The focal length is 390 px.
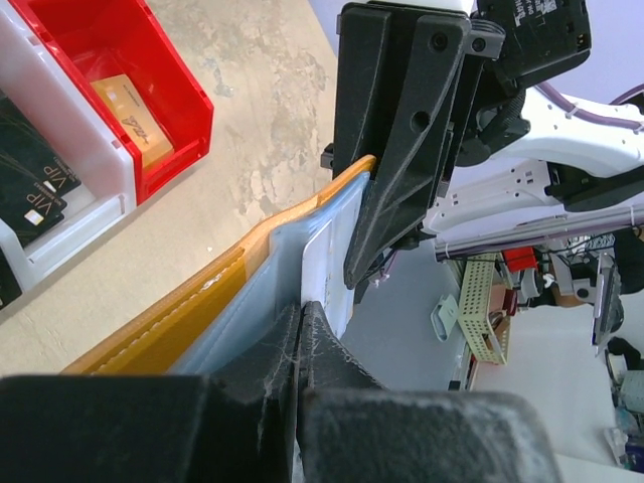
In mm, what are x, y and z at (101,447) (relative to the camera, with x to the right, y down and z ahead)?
(-18, 16, 30)

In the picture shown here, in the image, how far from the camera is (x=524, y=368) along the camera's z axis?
9.841 feet

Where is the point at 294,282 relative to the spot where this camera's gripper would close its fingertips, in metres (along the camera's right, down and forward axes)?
(-0.003, -0.012, -0.011)

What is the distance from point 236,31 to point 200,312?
59.7cm

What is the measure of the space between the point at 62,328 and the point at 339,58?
0.33m

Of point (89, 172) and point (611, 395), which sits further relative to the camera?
point (611, 395)

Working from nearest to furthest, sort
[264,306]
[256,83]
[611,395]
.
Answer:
[264,306], [256,83], [611,395]

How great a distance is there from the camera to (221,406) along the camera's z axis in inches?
1.58

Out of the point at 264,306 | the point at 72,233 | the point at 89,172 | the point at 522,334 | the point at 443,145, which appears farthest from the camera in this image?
the point at 522,334

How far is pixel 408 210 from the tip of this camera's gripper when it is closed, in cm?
9.8

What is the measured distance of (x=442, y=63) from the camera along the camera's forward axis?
0.17 m

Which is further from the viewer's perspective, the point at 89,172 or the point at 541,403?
the point at 541,403

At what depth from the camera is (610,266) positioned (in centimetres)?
74.6

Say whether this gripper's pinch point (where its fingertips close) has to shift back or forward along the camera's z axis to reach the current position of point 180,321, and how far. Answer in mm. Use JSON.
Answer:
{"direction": "back", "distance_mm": 45}

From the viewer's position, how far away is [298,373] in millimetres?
83

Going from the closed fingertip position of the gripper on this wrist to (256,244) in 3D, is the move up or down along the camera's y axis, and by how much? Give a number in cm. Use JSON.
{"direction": "up", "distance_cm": 2.5}

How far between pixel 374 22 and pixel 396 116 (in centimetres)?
4.2

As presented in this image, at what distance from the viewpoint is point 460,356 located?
1016 mm

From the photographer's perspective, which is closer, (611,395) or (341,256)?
(341,256)

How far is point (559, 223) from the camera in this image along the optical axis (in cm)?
85.2

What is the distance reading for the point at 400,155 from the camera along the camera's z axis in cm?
17.8

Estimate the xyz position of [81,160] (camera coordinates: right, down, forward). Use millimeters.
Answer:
(-221, -76, 347)

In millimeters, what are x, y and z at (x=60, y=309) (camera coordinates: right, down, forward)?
(-236, 57, 343)

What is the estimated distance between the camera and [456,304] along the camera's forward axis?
102.3cm

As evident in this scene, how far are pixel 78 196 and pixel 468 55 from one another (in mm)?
347

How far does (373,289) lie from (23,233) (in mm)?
557

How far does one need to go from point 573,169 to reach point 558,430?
9.007ft
